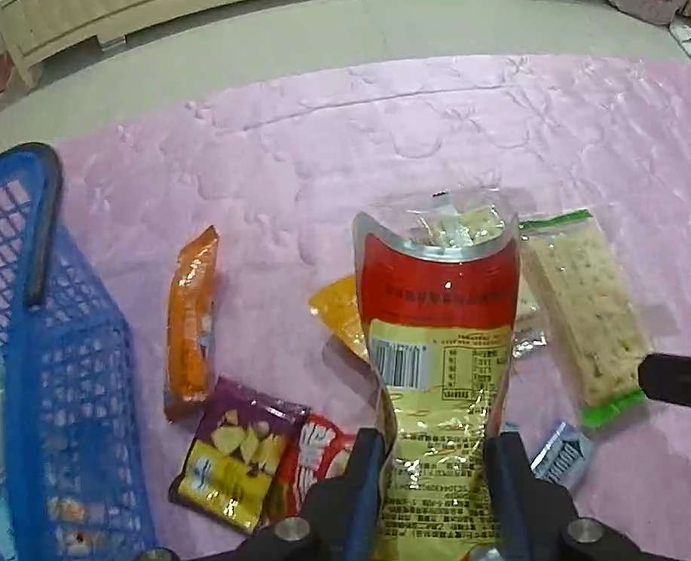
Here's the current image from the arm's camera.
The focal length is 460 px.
Find the distance between pixel x=175, y=386 and the camera. Answer in a sentence.
Answer:
Pixel x=175, y=386 appears at a camera distance of 22 cm.
Say the depth of pixel x=418, y=140. Answer in a sentence.
Answer:
Seen from the camera, pixel x=418, y=140 lies at a depth of 32 cm.
Could you figure out which of pixel x=423, y=361 and pixel x=338, y=10 is farther away? Answer in a sentence.
Answer:
From the camera's viewpoint, the farther of pixel x=423, y=361 and pixel x=338, y=10 is pixel x=338, y=10.
Looking from the camera, how much further away is pixel x=428, y=28 than pixel x=137, y=312? Answer in a sentence.
Answer:
From the camera, pixel x=428, y=28 is more distant than pixel x=137, y=312 by 89 cm.
Estimate the camera's range to pixel x=417, y=77. Answer in a sentence.
Answer:
Pixel x=417, y=77 lies at roughly 36 cm from the camera.
